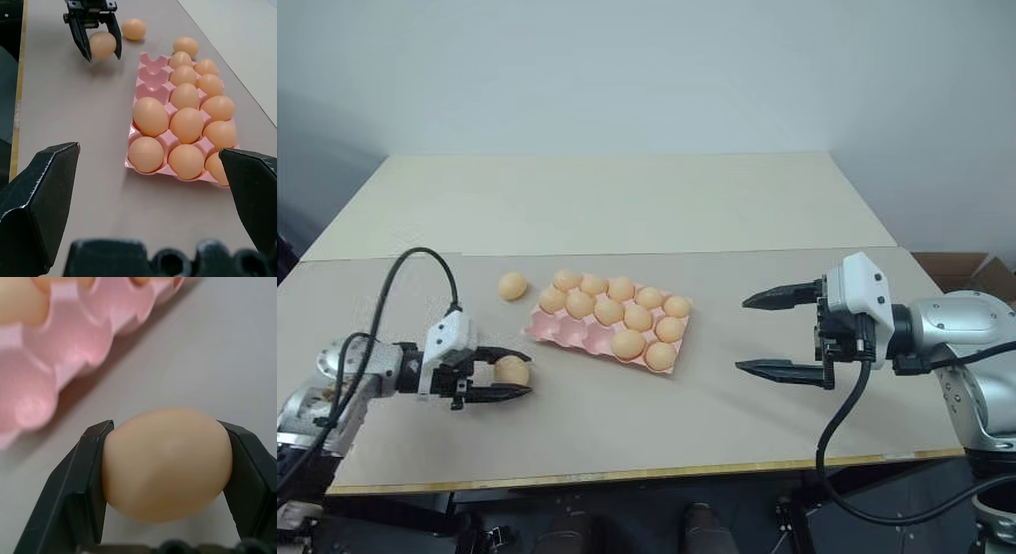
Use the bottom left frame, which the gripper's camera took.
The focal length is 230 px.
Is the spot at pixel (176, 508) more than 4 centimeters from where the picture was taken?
yes
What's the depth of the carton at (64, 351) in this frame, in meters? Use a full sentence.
The camera is separated from the carton at (64, 351) by 0.13 meters.
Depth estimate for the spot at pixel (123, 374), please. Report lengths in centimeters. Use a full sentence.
From where the picture was taken, the spot at pixel (123, 374) is about 15 centimeters away.
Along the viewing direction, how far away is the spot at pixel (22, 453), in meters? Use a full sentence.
The range from the camera to the spot at pixel (22, 453) is 0.12 meters.
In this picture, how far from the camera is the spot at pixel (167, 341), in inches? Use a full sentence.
The spot at pixel (167, 341) lies at roughly 6 inches from the camera.
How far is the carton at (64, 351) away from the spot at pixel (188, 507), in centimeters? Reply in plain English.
Straight-line distance, the carton at (64, 351) to the spot at pixel (188, 507): 11 centimeters.
